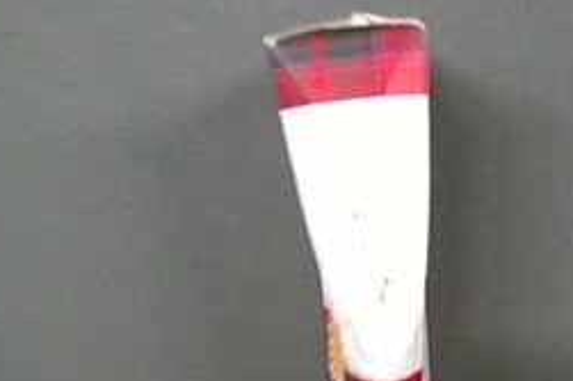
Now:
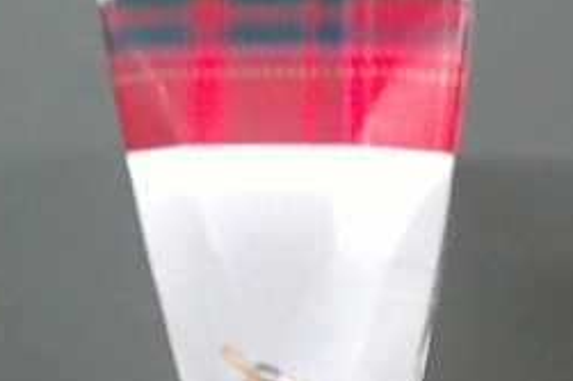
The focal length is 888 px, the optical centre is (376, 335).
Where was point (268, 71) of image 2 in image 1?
moved
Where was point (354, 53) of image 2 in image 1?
moved
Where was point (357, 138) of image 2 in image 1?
moved
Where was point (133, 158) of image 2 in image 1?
moved
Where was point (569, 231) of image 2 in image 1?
[487, 68]
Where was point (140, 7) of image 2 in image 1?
moved
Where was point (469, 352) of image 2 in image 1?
hidden
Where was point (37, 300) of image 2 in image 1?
out of view
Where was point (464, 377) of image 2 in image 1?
hidden
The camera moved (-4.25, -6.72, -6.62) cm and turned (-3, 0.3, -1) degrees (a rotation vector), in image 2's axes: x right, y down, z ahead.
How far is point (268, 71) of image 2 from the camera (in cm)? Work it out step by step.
In image 1: it moved, so can't triangulate
Depth by eye ≈ 11.0 cm
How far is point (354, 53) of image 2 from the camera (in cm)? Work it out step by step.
In image 1: it moved, so can't triangulate
Depth by eye ≈ 11.0 cm
